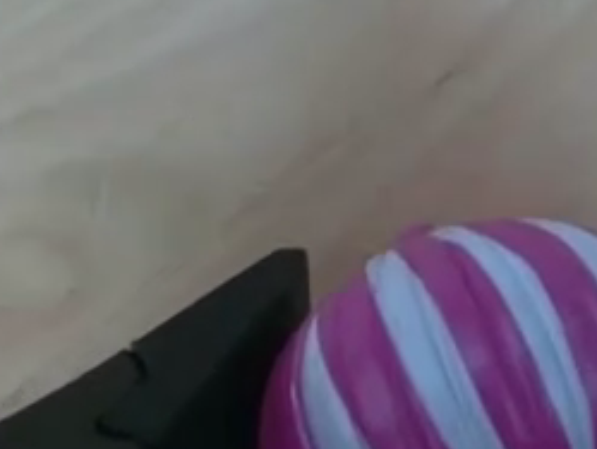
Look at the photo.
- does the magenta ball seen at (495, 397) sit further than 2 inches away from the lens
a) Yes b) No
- a
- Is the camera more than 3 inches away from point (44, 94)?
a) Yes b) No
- a
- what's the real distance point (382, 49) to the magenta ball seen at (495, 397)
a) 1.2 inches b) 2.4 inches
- b
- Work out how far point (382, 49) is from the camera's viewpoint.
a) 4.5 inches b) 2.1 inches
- a
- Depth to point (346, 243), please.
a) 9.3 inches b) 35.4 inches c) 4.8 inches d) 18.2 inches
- c
